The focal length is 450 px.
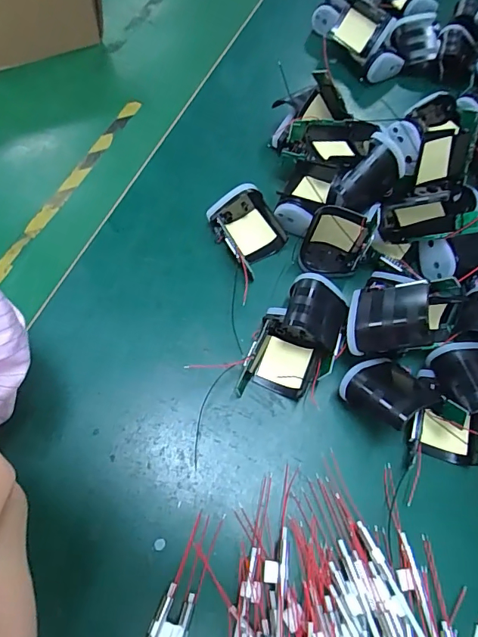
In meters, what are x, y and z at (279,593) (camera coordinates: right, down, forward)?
(0.018, 0.121, 0.197)

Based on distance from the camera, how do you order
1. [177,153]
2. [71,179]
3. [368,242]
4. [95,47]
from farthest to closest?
[95,47], [71,179], [177,153], [368,242]

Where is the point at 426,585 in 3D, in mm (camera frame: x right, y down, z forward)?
(87, 124, 207)

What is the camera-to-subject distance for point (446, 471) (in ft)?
0.764

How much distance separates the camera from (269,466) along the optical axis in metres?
0.229

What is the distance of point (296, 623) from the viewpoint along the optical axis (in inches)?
7.63

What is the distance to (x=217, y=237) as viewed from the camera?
0.285 m

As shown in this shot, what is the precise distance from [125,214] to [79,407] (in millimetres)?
125

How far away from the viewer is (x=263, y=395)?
24.4 cm

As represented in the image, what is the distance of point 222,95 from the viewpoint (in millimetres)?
338

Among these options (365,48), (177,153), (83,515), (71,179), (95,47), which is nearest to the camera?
(83,515)

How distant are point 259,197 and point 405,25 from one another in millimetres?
211

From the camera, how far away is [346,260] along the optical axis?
0.272 metres

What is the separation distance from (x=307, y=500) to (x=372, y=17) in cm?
36.3

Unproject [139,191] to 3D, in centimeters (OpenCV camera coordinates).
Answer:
(-6.5, -8.4, 29.4)

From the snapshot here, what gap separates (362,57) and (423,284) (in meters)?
0.235

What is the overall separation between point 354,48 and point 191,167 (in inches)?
6.94

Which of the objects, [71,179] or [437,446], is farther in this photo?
[71,179]

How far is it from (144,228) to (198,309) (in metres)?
0.065

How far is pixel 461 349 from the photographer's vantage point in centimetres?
23.8

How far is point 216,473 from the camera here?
22.5cm

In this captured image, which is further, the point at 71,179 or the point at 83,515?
the point at 71,179
